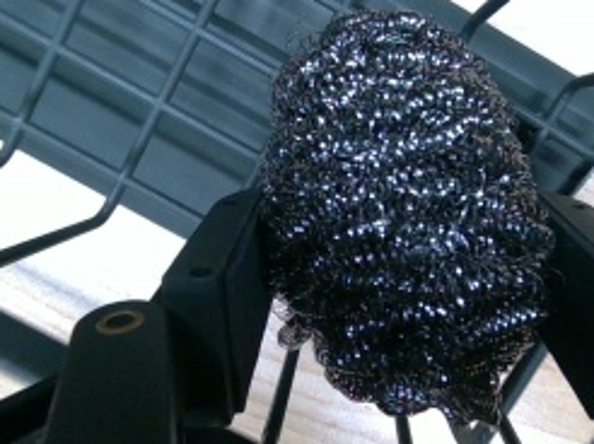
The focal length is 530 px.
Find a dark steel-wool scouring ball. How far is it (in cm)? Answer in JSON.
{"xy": [409, 240], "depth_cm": 6.7}
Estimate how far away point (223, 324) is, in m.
0.069
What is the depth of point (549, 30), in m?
0.164
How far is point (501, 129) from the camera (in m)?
0.073
